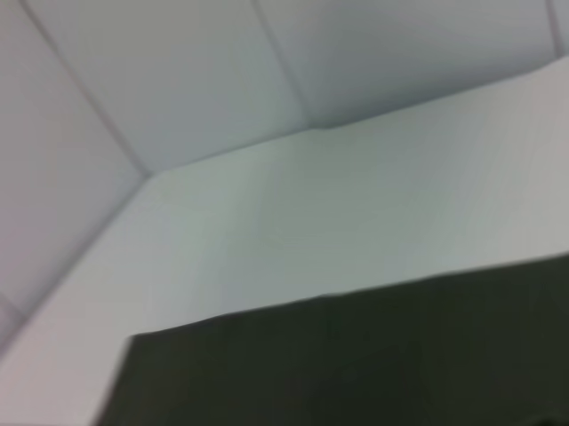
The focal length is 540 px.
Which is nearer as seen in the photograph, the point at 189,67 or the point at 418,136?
the point at 418,136

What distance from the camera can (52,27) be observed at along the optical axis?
0.895 meters

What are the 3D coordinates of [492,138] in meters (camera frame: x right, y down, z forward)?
(0.248, -0.093, 0.663)

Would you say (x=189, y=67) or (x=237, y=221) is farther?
(x=189, y=67)

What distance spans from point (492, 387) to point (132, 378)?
0.388 m

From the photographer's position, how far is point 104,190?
1.019 m

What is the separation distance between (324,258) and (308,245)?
0.042 meters

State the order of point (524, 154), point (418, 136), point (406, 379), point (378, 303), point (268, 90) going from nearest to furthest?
point (406, 379), point (378, 303), point (524, 154), point (418, 136), point (268, 90)

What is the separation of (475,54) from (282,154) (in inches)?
13.07

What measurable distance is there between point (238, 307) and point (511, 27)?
53.2 centimetres

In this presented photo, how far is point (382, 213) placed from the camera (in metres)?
0.638

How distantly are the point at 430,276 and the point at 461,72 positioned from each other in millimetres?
418

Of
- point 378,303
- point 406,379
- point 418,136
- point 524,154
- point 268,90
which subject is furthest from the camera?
point 268,90

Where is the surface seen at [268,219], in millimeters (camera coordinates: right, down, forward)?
(-29, 7, 750)

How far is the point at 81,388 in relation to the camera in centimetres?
63.6

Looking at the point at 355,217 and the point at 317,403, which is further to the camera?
the point at 355,217

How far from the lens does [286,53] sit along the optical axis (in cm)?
85.1

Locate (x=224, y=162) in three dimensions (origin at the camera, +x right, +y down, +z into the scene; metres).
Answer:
(-0.119, -0.096, 0.985)

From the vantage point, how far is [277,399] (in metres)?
0.479

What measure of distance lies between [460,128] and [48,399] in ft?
2.030

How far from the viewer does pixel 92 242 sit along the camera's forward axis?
983mm

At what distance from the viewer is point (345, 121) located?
35.71 inches

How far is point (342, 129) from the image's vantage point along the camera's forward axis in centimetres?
88.6
